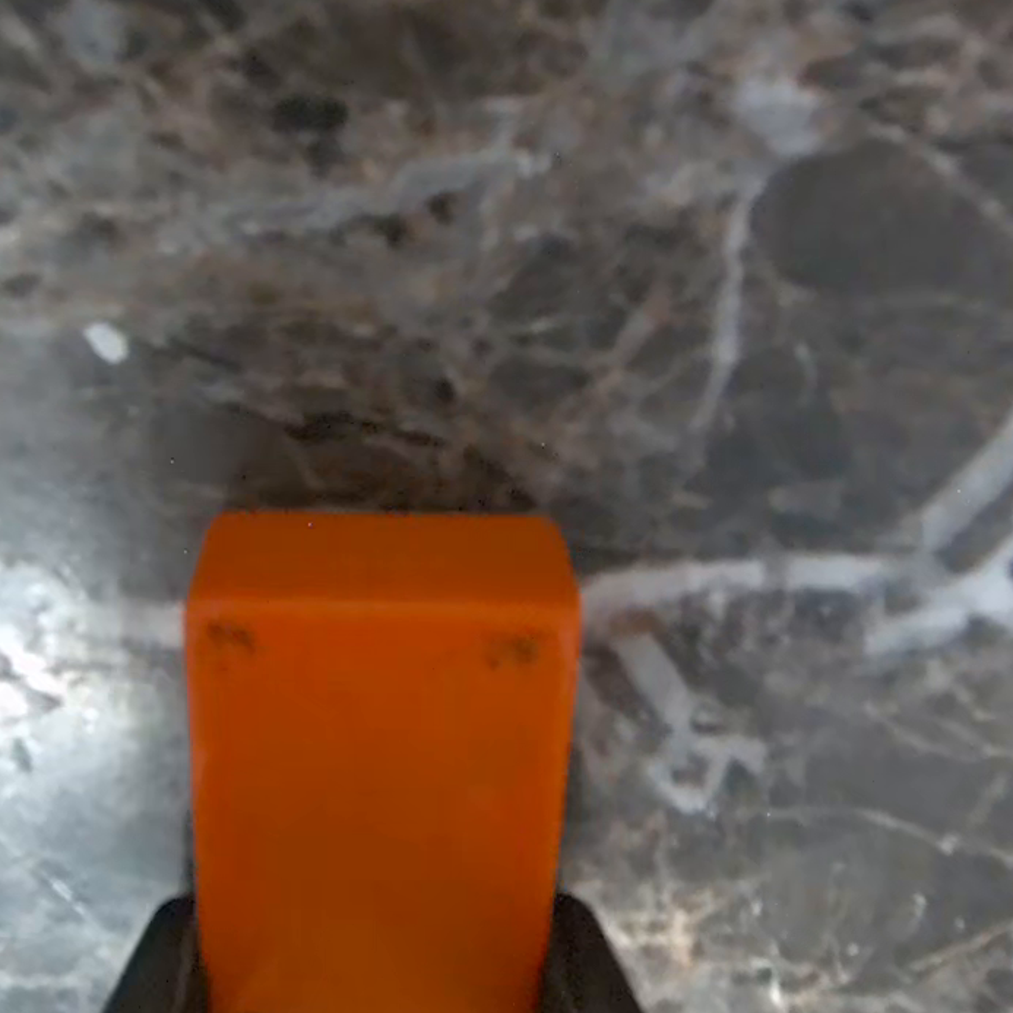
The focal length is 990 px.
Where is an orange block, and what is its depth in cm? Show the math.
Position in the image: (379, 636)
Edge pixels: (196, 871), (556, 871)
Size in pixels = 556 - 196 = 360 px
Physical size ~ 2.8 cm
Depth = focal length * physical size / size in pixels = 990 * 2.8 / 360 = 7.7 cm
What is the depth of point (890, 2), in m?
0.073
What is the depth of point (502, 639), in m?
0.072
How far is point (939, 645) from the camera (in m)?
0.091
